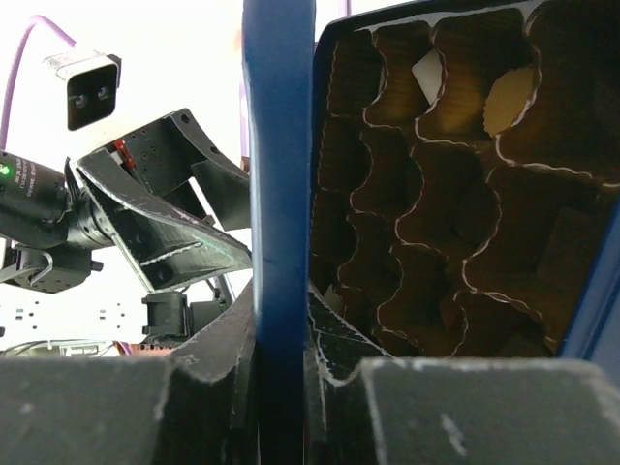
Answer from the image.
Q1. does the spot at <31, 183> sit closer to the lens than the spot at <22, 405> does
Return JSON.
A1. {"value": false}

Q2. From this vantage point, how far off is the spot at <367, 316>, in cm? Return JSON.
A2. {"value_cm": 23.5}

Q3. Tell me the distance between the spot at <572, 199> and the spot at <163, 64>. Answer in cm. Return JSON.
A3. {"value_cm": 80.1}

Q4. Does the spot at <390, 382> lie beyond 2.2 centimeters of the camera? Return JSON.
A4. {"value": true}

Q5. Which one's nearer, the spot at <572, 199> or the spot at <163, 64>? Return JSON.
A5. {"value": "spot at <572, 199>"}

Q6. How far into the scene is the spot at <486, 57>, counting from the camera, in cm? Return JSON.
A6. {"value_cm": 16.3}

